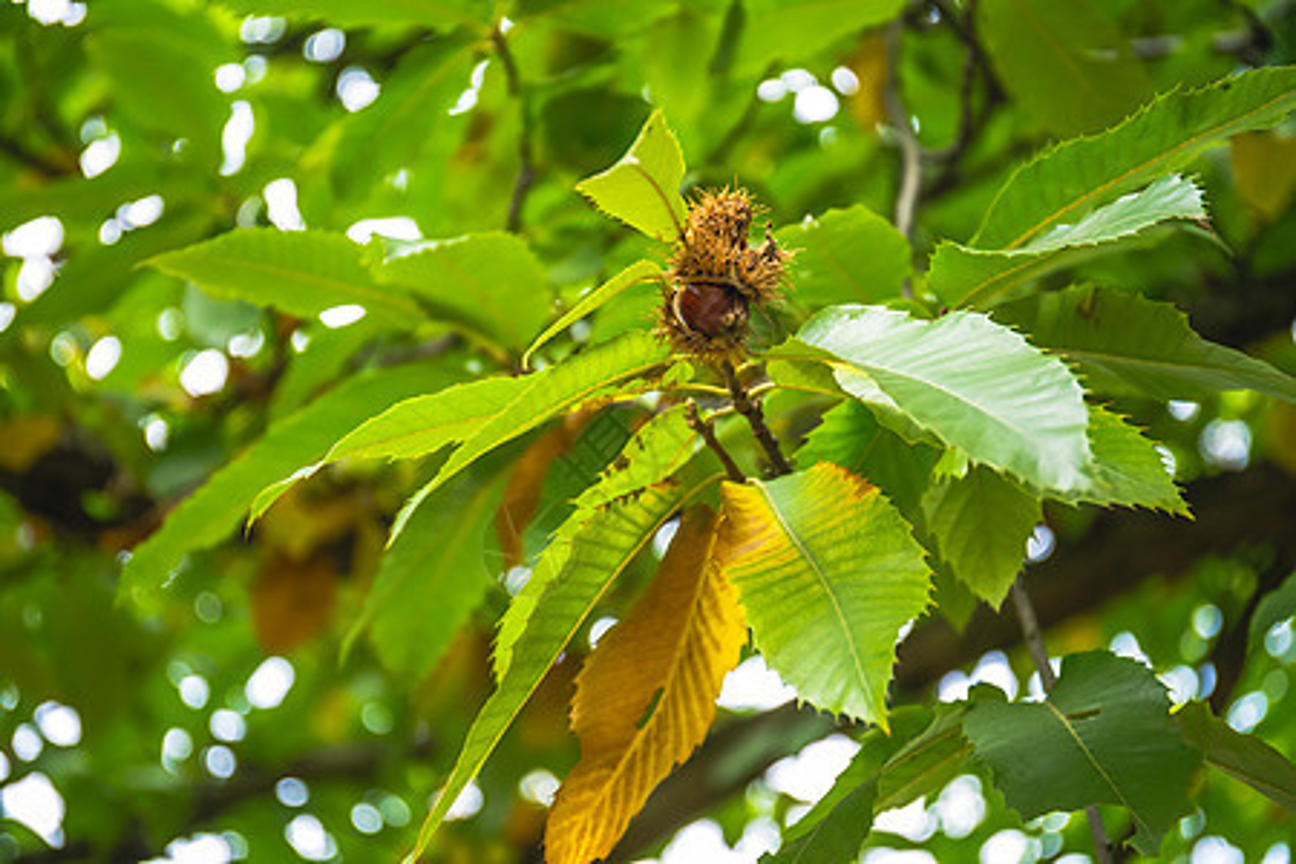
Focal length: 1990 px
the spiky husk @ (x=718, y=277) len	5.6cm
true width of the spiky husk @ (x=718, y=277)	3.6cm
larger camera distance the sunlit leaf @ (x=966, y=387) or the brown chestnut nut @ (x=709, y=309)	the brown chestnut nut
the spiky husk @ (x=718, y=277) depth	65.3cm
